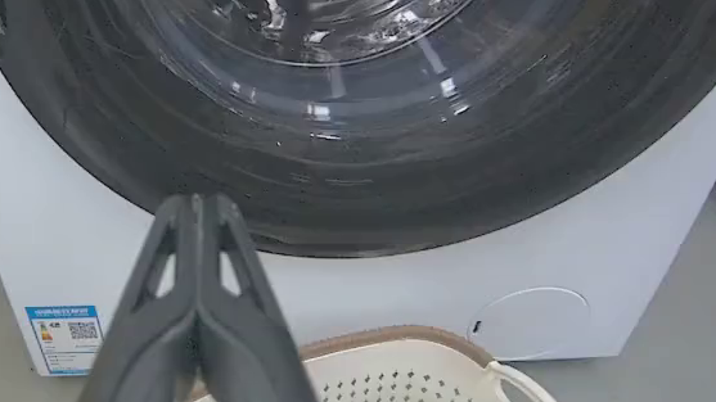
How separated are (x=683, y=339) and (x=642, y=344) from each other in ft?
0.158

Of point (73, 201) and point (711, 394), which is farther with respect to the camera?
point (711, 394)

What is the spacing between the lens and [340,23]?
471 millimetres

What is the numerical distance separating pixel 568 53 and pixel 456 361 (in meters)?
0.264

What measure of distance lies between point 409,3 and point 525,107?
109mm

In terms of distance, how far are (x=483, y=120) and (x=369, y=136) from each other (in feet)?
0.263

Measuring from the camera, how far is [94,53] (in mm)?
386

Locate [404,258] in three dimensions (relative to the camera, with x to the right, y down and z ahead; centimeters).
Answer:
(3.7, 5.1, 57.7)

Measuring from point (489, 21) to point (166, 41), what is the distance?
23.2 centimetres

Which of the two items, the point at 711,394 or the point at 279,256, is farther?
the point at 711,394

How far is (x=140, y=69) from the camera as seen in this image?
412 mm

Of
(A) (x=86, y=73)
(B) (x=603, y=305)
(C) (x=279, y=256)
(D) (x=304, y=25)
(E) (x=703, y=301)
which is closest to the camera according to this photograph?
(A) (x=86, y=73)

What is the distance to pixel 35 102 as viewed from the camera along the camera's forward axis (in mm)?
384

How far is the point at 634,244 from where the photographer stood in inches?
24.05

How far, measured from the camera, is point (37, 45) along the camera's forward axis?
0.363m

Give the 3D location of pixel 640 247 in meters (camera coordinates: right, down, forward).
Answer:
(0.241, 0.040, 0.614)

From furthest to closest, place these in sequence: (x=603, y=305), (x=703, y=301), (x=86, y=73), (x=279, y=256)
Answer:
(x=703, y=301) > (x=603, y=305) > (x=279, y=256) > (x=86, y=73)

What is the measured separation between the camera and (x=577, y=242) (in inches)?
23.51

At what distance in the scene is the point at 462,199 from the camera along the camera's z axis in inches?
19.43

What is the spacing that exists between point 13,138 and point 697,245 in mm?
844

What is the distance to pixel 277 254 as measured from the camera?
1.791ft

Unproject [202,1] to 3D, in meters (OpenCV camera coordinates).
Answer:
(-0.110, -0.142, 0.431)

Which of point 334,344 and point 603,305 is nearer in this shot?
point 334,344
